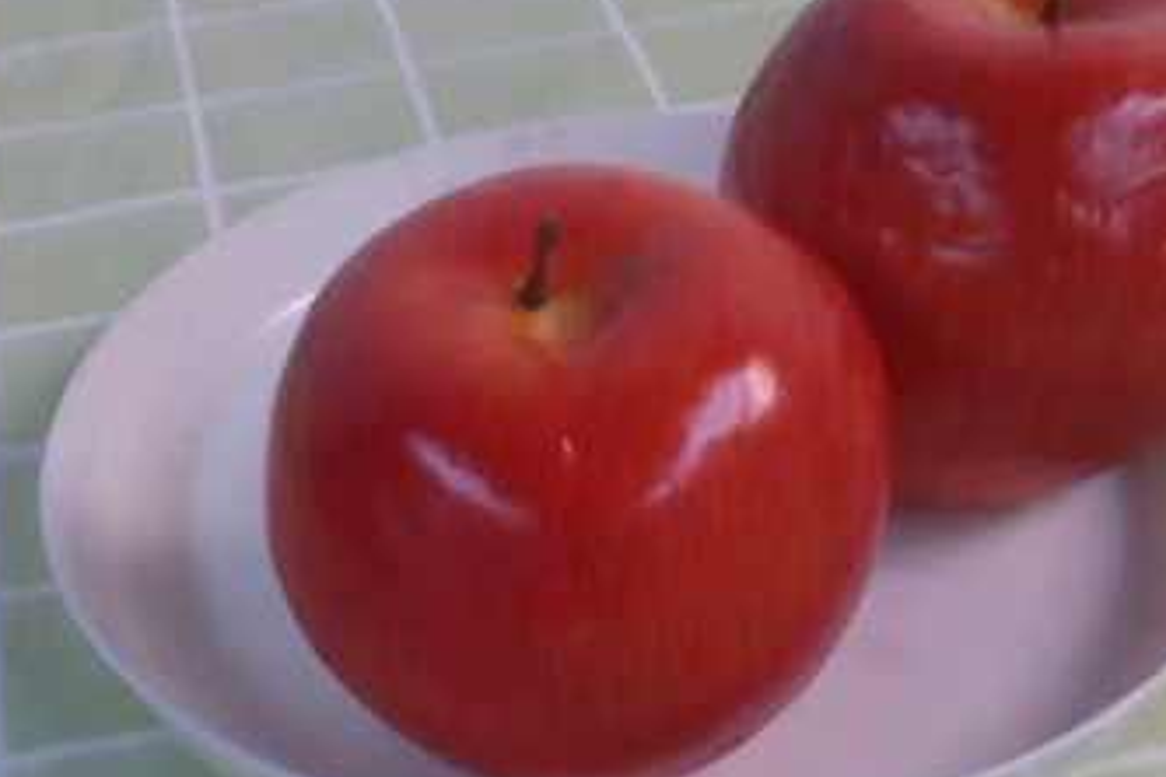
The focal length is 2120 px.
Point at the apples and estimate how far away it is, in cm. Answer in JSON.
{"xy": [579, 474], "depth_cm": 24.4}
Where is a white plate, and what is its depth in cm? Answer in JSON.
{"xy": [169, 474], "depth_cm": 35.7}
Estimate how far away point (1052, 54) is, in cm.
28.5
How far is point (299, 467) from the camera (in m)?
0.266
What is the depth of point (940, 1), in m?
0.297
